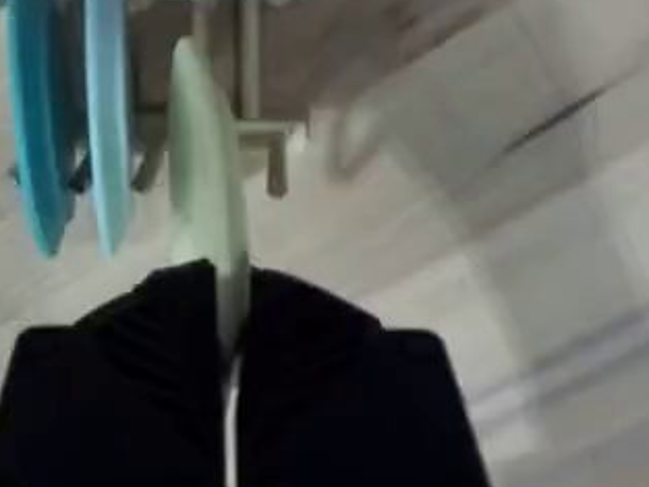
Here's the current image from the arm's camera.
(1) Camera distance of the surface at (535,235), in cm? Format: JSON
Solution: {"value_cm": 37.7}
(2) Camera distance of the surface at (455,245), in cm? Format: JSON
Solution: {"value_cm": 37.7}
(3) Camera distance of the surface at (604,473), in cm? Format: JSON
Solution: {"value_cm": 44.9}
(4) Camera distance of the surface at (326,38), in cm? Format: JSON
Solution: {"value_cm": 32.7}
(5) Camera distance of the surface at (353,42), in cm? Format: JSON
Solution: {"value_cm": 32.9}
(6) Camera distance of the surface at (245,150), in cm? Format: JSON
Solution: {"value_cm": 34.1}
